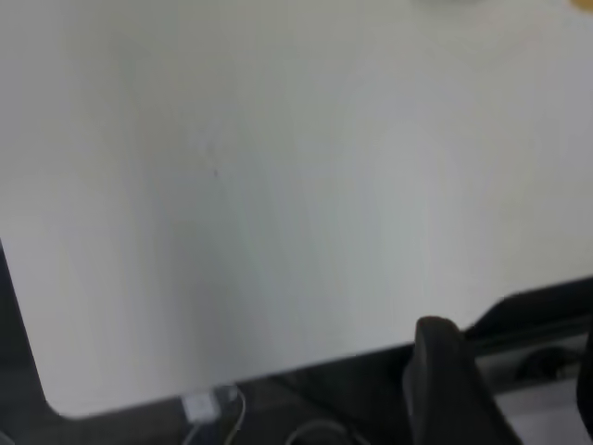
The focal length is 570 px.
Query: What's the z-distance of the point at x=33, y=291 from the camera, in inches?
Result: 21.7 in
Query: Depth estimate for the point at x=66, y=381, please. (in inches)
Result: 21.8 in
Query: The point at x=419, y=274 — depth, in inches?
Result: 21.4 in
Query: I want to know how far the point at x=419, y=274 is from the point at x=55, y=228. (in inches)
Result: 13.9 in
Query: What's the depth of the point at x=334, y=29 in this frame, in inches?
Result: 21.2 in
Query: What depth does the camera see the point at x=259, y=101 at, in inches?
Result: 21.3 in
